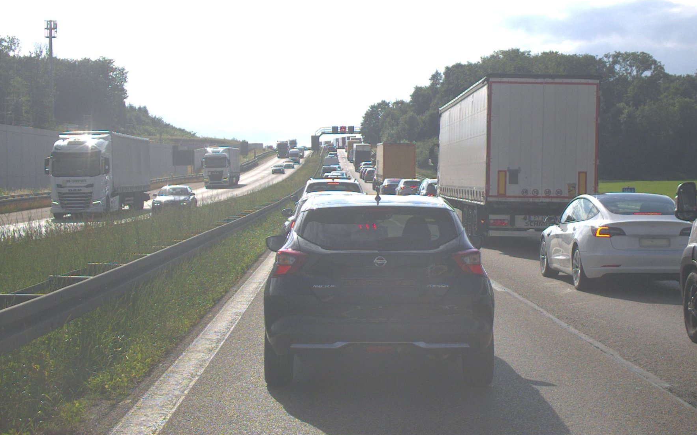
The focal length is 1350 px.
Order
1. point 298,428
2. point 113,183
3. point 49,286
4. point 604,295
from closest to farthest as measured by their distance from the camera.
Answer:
point 298,428 < point 49,286 < point 604,295 < point 113,183

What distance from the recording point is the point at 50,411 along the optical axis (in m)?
8.68

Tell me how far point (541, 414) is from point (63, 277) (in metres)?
4.85

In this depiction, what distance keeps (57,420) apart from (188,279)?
23.1 ft

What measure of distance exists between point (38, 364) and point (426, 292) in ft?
8.99

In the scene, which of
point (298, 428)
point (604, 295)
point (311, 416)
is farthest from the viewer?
point (604, 295)

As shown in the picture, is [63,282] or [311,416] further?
[63,282]

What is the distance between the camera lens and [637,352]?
12683 mm

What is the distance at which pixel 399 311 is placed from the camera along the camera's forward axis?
9701mm

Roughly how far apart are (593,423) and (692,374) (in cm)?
269

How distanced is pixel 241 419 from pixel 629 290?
466 inches

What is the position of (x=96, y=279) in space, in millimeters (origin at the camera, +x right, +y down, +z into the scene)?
(-2267, 551, 12202)

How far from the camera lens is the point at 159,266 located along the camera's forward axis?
15.7 m

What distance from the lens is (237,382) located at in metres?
10.6

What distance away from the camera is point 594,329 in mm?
14610

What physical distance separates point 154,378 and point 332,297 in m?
1.96

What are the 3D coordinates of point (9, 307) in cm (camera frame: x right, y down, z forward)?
(-248, 65, 991)

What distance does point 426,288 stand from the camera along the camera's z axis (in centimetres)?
979

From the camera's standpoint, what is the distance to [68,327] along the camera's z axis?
1039 centimetres

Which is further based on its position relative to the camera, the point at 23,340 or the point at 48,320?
the point at 48,320

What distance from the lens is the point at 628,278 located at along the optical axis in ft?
62.8

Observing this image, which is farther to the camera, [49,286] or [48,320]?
[49,286]

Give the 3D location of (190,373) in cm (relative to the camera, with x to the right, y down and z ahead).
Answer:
(-130, 128, 1114)
